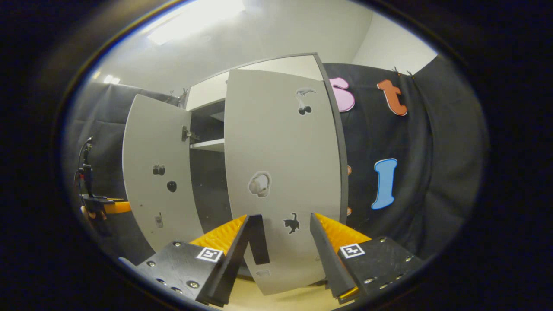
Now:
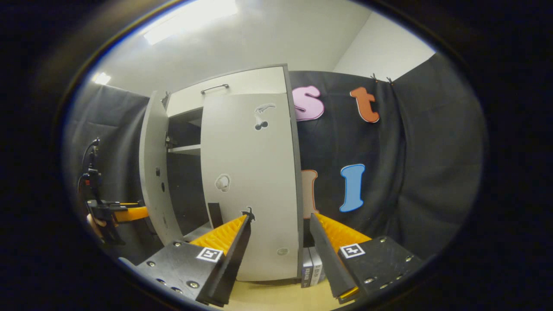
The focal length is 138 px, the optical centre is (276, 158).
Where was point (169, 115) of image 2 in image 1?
[188, 108]
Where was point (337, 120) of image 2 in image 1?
[368, 113]
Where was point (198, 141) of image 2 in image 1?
[221, 136]
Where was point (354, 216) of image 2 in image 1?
[384, 213]
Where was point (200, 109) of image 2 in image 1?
[222, 100]
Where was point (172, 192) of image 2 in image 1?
[194, 192]
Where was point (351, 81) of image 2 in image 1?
[376, 74]
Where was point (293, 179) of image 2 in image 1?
[338, 172]
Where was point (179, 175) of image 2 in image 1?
[202, 172]
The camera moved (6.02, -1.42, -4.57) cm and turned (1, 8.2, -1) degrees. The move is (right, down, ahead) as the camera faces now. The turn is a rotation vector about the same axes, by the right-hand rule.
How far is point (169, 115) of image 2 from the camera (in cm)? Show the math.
Match in image 1: (188, 108)
Lens distortion: too large to triangulate
Estimated depth ≈ 42.0 cm
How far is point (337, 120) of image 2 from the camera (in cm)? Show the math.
Match in image 1: (368, 113)
Lens distortion: too large to triangulate
Estimated depth ≈ 68.0 cm
